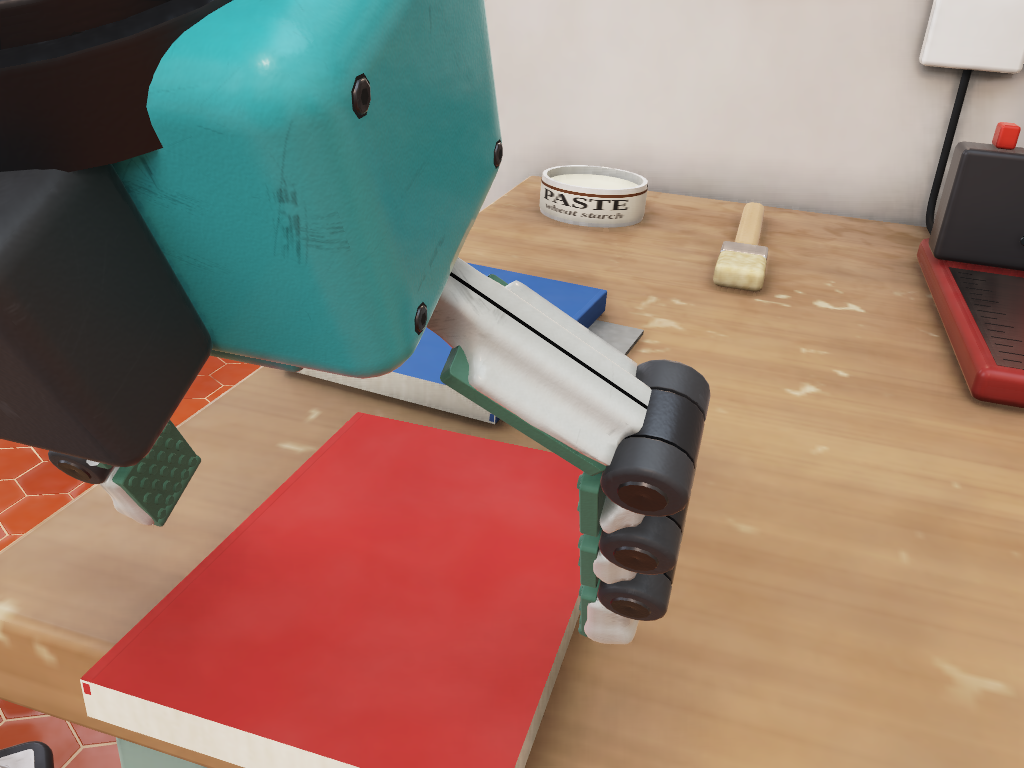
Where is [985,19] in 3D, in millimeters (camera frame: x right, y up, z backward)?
(345, 265, -632)

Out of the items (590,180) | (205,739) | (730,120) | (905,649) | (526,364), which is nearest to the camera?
(526,364)

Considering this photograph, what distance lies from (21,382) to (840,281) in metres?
0.539

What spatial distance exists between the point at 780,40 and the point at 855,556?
0.532m

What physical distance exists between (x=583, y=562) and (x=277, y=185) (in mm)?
110

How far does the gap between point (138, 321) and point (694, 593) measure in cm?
20.8

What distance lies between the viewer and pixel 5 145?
8.4 centimetres

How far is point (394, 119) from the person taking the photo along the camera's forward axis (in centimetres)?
9.6

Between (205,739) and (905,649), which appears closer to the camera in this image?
(205,739)

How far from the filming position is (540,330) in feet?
0.453

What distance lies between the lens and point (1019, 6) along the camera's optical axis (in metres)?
0.623

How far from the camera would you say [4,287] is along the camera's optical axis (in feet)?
0.268

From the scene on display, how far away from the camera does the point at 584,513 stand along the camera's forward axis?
6.20 inches

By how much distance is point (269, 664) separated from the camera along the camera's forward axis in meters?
0.215

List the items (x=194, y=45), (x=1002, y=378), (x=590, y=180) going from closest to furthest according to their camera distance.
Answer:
(x=194, y=45) < (x=1002, y=378) < (x=590, y=180)

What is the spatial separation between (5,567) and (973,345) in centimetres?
41.9

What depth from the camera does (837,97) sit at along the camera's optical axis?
0.699m

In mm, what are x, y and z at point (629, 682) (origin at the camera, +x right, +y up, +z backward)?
(32, -80, -234)

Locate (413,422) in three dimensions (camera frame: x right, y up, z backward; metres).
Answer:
(-0.040, -0.016, -0.355)

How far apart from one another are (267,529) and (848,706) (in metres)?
0.172

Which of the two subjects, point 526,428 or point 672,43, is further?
point 672,43

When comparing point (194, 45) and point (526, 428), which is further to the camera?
point (526, 428)

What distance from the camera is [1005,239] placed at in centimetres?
53.4
